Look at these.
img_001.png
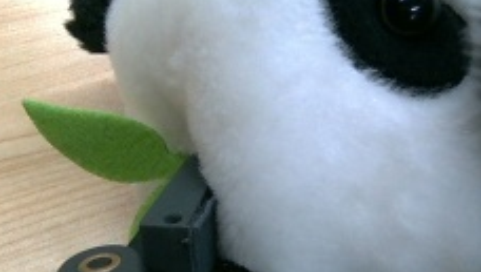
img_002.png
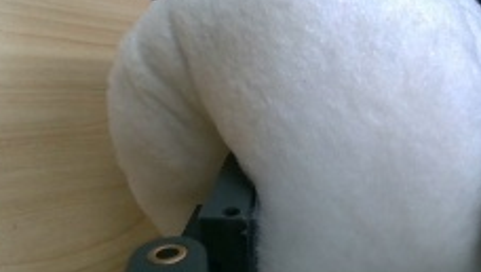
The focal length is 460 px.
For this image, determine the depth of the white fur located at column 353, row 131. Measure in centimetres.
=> Approximately 7.9 cm.
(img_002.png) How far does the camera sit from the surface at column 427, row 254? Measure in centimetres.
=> Maybe 7.5 cm.
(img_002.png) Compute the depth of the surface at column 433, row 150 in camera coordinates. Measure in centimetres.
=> 7.6 cm from the camera.
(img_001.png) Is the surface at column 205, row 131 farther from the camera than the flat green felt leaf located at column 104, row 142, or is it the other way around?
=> The flat green felt leaf located at column 104, row 142.
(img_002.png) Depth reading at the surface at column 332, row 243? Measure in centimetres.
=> I'd estimate 7.9 cm.
